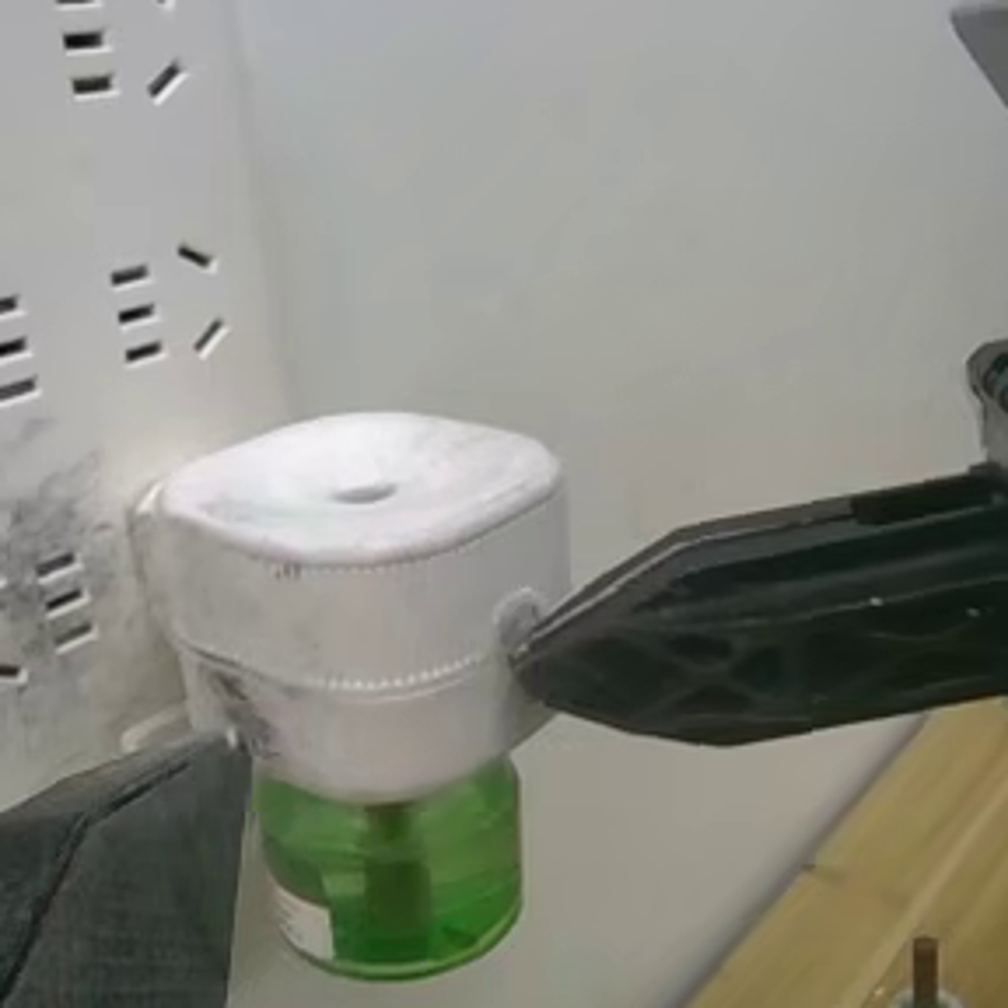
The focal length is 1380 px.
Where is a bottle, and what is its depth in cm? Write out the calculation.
Position in the image: (397, 890)
Edge pixels: (273, 877), (518, 866)
Apparent size = √((518 - 273)² + (877 - 866)²) = 245 px
Actual size ≈ 4.0 cm
Distance = focal length · actual size / apparent size = 1380 · 4.0 / 245 = 22.5 cm
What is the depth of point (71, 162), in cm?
20.4
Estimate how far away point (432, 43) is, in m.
0.298
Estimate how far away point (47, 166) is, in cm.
20.1
